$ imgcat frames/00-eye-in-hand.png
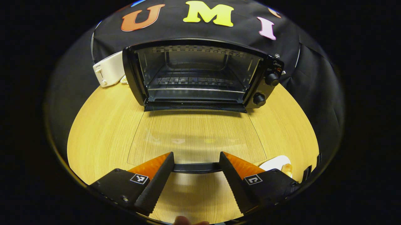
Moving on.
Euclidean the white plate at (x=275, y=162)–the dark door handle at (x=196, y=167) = 18.5 centimeters
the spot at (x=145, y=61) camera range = 16.5 centimeters
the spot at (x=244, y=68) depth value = 20.1 centimeters
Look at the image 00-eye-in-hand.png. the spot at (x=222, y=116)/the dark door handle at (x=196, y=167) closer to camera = The dark door handle at (x=196, y=167)
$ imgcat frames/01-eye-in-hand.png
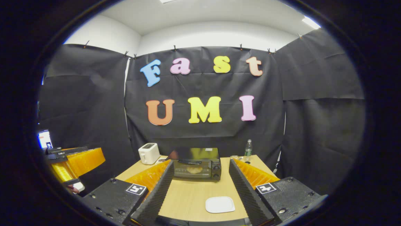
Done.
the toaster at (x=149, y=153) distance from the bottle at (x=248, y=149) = 86.7 centimeters
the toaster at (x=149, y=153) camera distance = 79.0 centimeters
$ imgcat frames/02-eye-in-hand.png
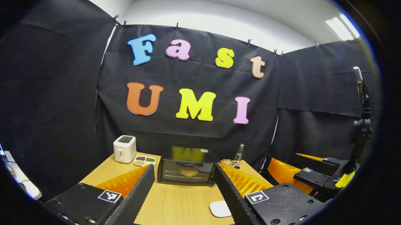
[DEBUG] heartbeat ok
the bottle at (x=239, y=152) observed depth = 92.5 centimeters
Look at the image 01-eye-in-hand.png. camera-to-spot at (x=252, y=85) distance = 115.1 centimeters
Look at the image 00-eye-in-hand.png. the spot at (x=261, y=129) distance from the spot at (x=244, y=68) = 18.2 centimeters
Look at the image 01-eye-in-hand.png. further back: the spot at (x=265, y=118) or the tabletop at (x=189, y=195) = The spot at (x=265, y=118)
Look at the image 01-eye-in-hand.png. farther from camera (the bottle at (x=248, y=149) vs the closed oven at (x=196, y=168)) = The bottle
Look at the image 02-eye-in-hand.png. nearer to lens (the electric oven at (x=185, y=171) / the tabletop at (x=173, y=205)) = The tabletop
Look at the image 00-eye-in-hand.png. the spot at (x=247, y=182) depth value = 6.0 centimeters
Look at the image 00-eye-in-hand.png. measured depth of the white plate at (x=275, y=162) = 15.6 centimeters
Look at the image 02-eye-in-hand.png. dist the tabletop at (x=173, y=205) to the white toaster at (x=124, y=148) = 47.8 centimeters
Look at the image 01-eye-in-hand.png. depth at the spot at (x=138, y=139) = 104.7 centimeters
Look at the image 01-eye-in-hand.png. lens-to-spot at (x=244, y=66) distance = 115.9 centimeters
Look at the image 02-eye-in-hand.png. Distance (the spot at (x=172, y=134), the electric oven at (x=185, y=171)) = 49.4 centimeters
